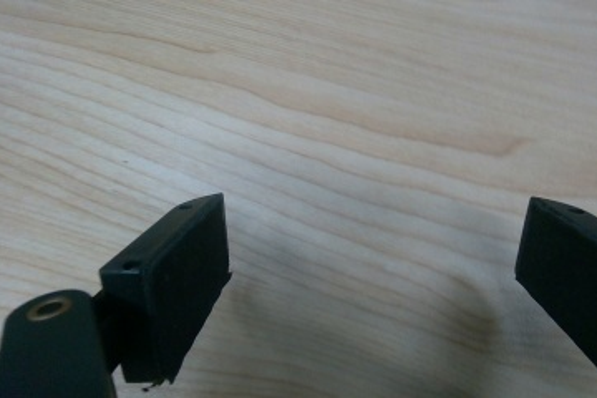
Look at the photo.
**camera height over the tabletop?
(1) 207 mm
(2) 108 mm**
2

